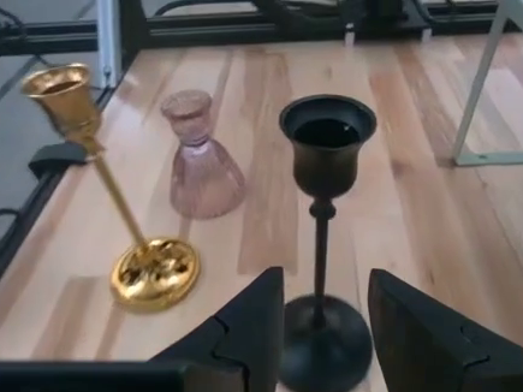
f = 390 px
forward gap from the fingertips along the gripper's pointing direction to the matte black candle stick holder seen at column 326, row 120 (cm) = 5
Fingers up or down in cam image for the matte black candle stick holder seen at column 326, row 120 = up
